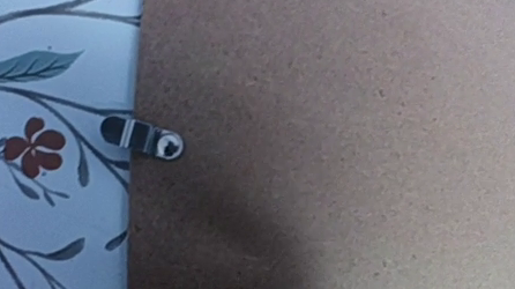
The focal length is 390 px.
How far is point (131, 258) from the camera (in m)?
0.10
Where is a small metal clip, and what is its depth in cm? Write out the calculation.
Position in the image: (142, 136)
Edges: (100, 124), (183, 151)
Apparent size = sqrt((183 - 100)**2 + (151 - 124)**2) = 87 px
Actual size ~ 2.5 cm
Distance from the camera = focal length * actual size / apparent size = 390 * 2.5 / 87 = 11.2 cm
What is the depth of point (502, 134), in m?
0.17
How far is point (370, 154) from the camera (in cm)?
13.7
